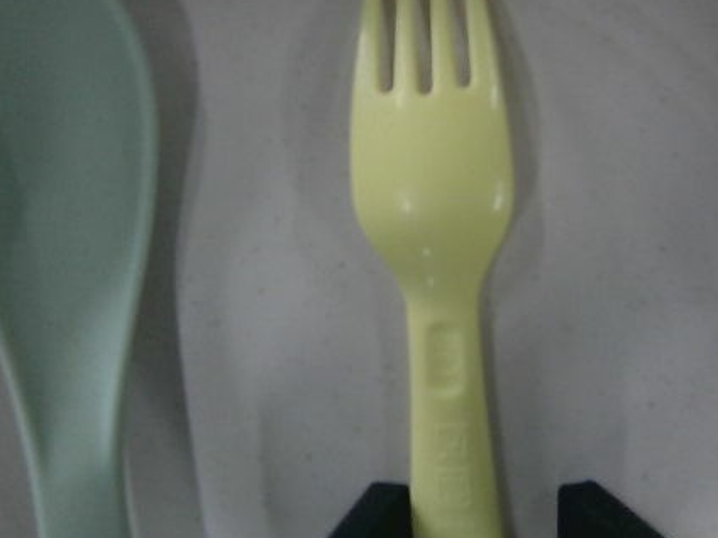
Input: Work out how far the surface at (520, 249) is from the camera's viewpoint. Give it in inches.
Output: It's roughly 5.4 inches from the lens.
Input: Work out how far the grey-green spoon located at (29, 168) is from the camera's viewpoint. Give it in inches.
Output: It's roughly 5.5 inches from the lens.
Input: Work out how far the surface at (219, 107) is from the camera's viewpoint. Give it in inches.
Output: It's roughly 5.4 inches from the lens.
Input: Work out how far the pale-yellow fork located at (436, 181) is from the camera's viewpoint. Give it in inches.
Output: It's roughly 4.9 inches from the lens.
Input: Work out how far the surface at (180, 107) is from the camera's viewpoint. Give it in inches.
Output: It's roughly 5.4 inches from the lens.
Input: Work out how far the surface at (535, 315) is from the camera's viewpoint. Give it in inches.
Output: It's roughly 5.5 inches from the lens.
